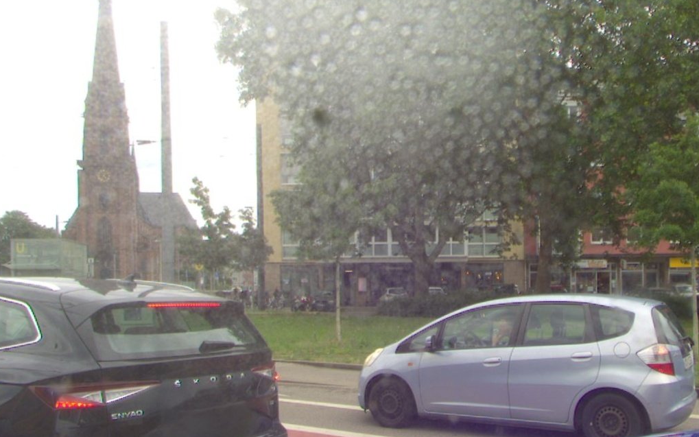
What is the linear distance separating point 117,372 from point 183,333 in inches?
45.2

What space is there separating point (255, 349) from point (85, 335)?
101 cm

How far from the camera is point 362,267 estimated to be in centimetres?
5108

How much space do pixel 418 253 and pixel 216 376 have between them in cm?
3335

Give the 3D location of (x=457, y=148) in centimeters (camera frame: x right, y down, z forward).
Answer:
(450, -274, 2794)

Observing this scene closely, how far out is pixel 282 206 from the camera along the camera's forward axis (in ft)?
141

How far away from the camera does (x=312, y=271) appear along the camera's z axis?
51.4m

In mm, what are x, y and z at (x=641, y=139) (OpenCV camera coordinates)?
(10715, -2783, 24414)

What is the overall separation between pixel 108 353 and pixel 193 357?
1.52ft

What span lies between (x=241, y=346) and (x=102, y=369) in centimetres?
89

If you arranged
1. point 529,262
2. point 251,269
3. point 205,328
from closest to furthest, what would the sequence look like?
point 205,328 → point 251,269 → point 529,262

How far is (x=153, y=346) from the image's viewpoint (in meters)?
3.72

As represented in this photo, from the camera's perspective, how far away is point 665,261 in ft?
163

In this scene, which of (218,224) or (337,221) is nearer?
(337,221)

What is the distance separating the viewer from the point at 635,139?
72.6 ft

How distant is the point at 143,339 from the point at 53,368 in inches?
18.1

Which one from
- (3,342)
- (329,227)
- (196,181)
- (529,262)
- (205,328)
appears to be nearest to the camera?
(3,342)

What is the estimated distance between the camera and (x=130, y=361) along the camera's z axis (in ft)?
11.4

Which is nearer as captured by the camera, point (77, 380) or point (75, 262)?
point (77, 380)

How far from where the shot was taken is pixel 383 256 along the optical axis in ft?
163

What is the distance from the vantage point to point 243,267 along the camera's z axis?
124 ft

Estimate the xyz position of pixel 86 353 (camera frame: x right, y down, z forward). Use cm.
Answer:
(-136, 68, 355)

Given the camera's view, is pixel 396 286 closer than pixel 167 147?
No
